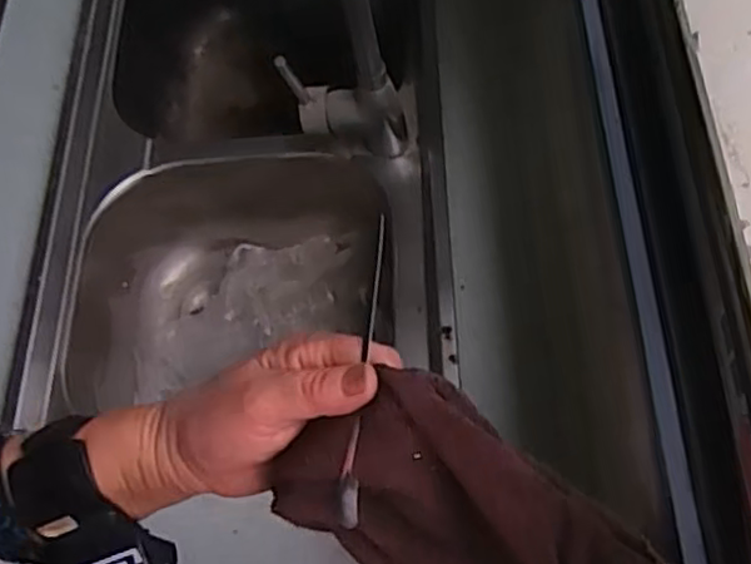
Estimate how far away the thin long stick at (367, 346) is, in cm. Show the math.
Edge pixels: (379, 218), (345, 529)
Actual size ≈ 14.1 cm
Size in the image = √((379 - 345)² + (529 - 218)²) = 313 px
Focal length ≈ 760 px
Depth = focal length × actual size / size in the image = 760 × 14.1 / 313 = 34.2 cm
